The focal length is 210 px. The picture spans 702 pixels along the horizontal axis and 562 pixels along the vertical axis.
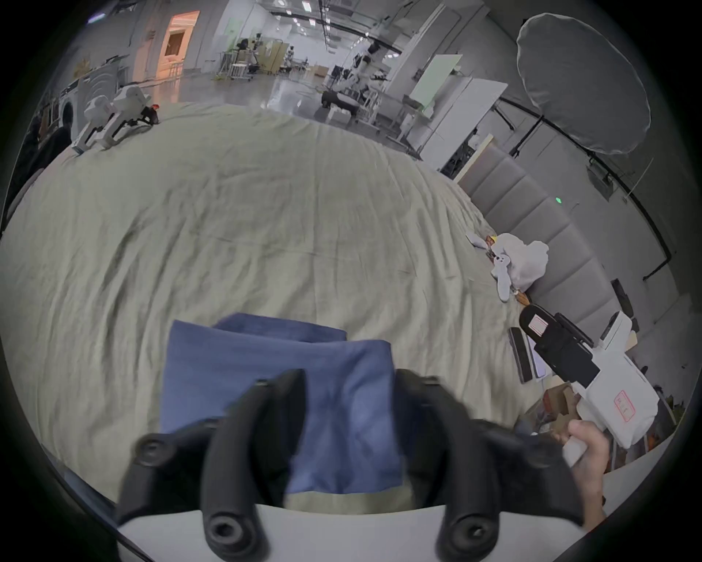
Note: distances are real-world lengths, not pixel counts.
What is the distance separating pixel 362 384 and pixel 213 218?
305 mm

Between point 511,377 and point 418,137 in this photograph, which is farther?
point 418,137

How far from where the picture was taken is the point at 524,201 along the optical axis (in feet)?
2.155

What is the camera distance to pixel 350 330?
0.875 ft

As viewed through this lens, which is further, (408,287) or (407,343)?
(408,287)

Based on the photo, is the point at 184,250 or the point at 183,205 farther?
the point at 183,205

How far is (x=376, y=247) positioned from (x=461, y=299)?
22.4 centimetres

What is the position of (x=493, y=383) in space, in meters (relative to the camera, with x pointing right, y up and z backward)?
(0.296, -0.213, -0.330)

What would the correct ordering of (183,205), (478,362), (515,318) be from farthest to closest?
(515,318), (478,362), (183,205)

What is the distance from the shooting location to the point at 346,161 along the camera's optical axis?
0.559 metres

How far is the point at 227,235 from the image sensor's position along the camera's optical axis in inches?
10.24

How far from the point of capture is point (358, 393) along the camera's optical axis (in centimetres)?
17.8

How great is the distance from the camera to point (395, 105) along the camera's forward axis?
3.400 metres

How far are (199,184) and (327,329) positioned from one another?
0.343m

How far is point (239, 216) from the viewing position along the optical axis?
28.6cm

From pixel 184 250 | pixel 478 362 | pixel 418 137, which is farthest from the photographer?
pixel 418 137

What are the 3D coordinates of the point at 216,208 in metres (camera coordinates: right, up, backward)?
(-0.217, 0.118, -0.275)

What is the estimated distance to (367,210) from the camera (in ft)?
1.453

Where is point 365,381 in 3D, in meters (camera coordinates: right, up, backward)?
(0.014, -0.094, -0.180)

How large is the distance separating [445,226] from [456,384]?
1.505ft

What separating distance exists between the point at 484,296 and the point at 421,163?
80.3cm

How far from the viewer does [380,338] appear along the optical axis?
27.9 cm

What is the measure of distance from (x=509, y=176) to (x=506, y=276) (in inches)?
22.80
